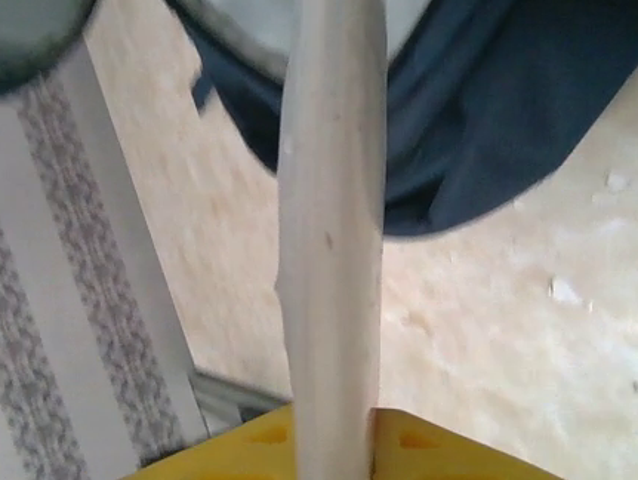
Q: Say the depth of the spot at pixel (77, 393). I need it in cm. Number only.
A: 79.0
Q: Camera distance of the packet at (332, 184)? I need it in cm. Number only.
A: 6.2
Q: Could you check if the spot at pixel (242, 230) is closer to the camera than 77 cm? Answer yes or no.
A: yes
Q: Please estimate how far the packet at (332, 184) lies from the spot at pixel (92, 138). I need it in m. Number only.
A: 0.842
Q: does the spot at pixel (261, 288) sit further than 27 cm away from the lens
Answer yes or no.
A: yes
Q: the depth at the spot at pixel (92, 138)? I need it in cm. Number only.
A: 82.6
